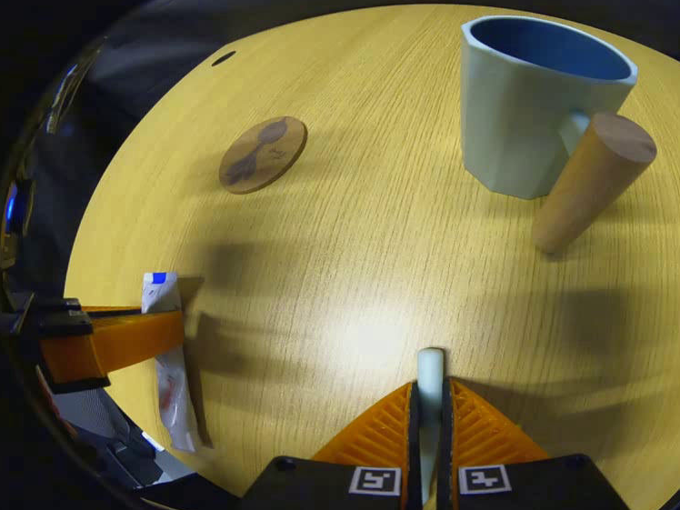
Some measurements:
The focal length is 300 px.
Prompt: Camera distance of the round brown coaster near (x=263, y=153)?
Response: ~22.7 centimetres

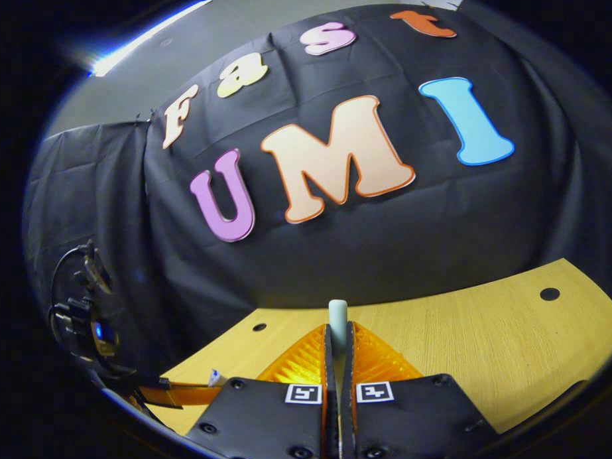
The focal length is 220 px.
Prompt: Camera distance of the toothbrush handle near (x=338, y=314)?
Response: ~13.1 centimetres

